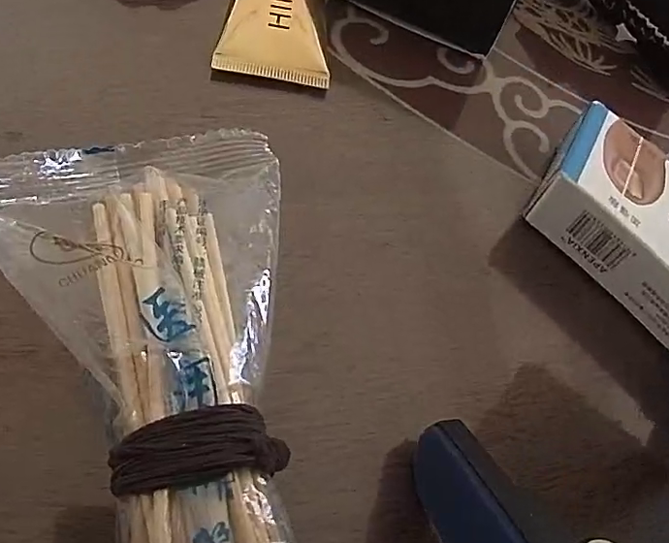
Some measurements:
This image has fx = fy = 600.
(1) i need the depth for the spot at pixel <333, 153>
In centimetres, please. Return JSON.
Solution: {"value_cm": 15.6}
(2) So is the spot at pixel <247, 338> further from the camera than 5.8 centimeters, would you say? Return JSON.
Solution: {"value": true}
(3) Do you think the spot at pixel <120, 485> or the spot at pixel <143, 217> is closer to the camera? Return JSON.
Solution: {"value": "spot at pixel <120, 485>"}
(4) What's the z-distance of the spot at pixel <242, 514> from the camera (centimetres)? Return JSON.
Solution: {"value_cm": 8.7}
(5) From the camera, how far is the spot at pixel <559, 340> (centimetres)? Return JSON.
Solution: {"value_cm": 14.8}
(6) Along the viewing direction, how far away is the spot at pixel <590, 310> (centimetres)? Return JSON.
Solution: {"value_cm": 15.5}
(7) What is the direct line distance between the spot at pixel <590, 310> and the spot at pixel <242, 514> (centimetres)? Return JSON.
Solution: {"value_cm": 11.2}
